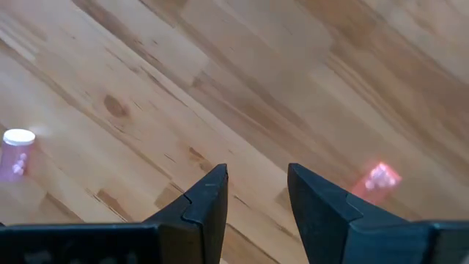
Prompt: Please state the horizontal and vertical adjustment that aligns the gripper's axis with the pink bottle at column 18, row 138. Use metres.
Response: Move the gripper 0.270 metres left and 0.048 metres down.

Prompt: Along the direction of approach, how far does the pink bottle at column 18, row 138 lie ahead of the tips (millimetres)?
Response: Roughly 159 millimetres ahead of the tips.

